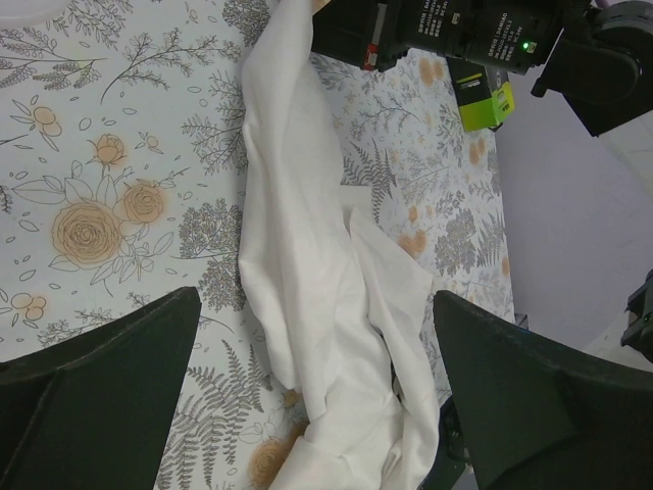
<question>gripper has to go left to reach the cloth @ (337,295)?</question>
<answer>no</answer>
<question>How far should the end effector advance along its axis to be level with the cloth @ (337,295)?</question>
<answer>about 11.3 cm</answer>
